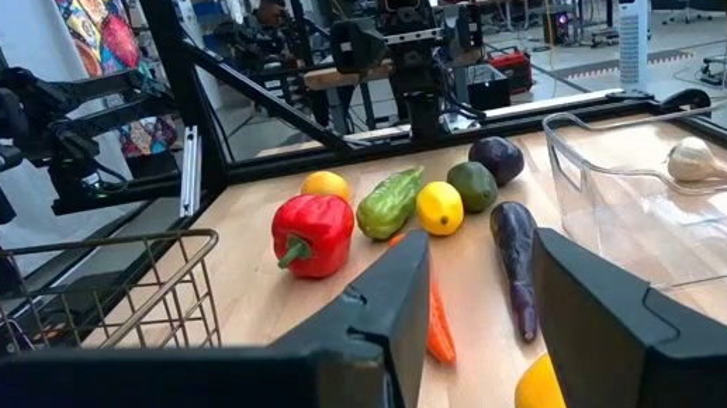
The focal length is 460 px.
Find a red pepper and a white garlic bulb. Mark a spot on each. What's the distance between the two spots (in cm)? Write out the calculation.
Red pepper: at (312, 225), depth ≈ 41.6 cm
White garlic bulb: at (693, 166), depth ≈ 47.9 cm
Difference in the image plane ≈ 38.9 cm
Depth difference = 47.9 - 41.6 = 6.3 cm
Total distance = sqrt(difference in the image plane^2 + depth difference^2) = sqrt(38.9^2 + 6.3^2) = 39.4 cm
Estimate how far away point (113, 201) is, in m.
0.781
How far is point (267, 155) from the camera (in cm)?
81.7
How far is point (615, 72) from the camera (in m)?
3.856
